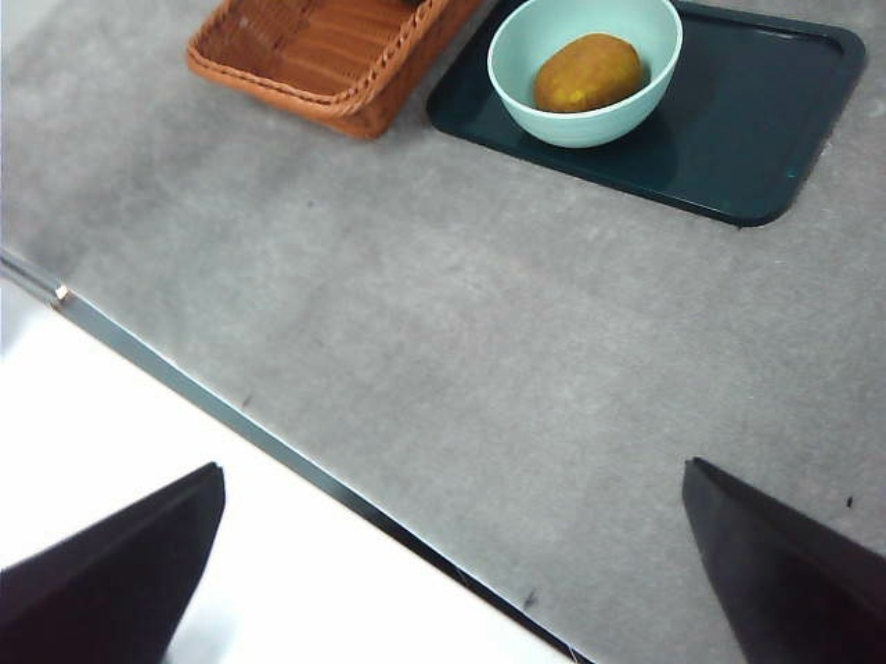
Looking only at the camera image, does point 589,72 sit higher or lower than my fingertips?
higher

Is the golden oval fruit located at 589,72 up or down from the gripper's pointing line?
up

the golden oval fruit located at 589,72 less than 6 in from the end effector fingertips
no

